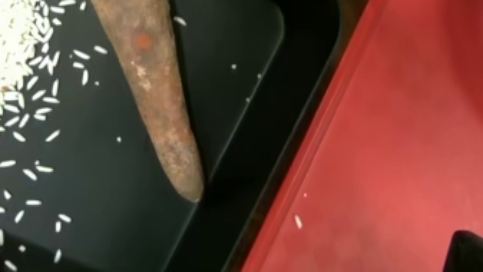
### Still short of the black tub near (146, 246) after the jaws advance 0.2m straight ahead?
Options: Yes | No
No

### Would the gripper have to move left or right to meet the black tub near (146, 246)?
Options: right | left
left

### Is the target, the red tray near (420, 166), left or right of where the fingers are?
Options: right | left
right

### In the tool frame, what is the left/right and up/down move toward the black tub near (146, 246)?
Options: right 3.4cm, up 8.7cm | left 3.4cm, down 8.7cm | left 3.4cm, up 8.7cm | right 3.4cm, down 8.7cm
left 3.4cm, down 8.7cm

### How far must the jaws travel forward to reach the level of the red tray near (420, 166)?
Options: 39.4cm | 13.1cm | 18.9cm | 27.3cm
13.1cm

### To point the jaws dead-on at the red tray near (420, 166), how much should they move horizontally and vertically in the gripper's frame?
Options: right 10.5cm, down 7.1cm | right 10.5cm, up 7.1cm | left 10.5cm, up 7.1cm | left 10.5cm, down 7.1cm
right 10.5cm, down 7.1cm

